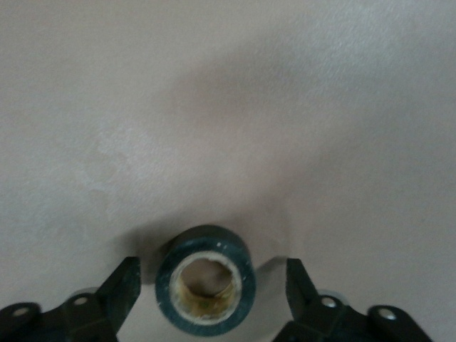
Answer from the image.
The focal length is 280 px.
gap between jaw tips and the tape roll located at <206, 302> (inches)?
Approximately 0.7 inches
